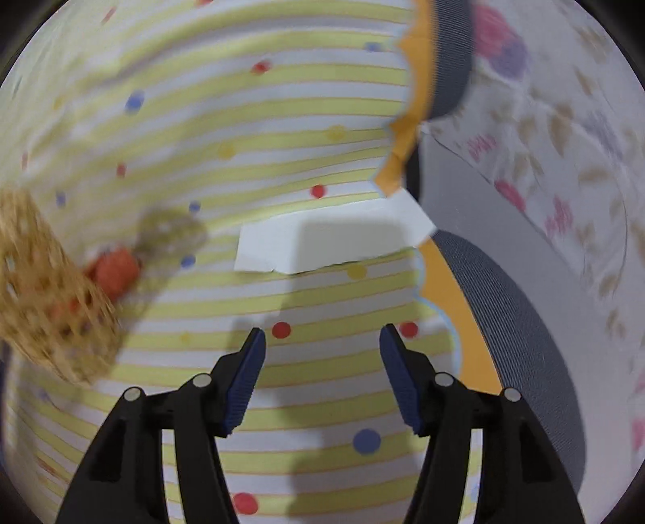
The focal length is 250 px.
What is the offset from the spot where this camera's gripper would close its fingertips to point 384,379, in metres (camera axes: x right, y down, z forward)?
(0.035, 0.026, 0.002)

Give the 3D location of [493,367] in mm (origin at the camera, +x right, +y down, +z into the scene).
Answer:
(107, 59, 119)

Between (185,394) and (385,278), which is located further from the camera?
(385,278)

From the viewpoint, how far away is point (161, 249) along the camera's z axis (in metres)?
0.21

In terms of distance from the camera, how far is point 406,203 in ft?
0.73

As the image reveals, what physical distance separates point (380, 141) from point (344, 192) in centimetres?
6.0

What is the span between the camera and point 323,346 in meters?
0.15

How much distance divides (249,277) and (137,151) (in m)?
0.14

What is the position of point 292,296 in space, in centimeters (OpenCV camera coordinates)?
(-2.1, 1.7, 17.1)

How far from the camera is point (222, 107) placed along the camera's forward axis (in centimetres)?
13.1

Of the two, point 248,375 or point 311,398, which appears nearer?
point 248,375

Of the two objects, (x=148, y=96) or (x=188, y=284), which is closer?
(x=148, y=96)

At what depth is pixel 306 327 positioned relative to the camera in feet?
0.52

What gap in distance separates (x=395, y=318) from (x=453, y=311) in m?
0.04

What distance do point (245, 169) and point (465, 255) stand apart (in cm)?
18.8

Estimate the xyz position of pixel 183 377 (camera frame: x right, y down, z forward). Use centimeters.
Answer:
(-9.2, 7.0, 13.6)

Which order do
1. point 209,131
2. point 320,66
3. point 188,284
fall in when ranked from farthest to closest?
point 188,284 > point 209,131 > point 320,66

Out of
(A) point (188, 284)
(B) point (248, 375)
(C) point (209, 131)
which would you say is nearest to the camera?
(B) point (248, 375)

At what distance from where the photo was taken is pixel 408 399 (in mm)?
77

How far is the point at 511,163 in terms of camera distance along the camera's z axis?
0.946ft

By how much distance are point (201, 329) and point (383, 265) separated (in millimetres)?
142

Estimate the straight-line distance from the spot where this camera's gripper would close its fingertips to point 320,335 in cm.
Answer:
2.4

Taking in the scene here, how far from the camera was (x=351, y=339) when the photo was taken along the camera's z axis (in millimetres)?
150

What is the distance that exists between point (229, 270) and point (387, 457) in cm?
17.1

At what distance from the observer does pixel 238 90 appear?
0.12 m

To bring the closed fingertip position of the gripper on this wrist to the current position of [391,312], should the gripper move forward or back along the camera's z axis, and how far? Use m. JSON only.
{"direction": "forward", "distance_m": 0.029}

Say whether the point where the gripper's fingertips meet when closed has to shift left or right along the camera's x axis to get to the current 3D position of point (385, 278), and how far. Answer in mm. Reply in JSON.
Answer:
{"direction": "right", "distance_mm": 45}
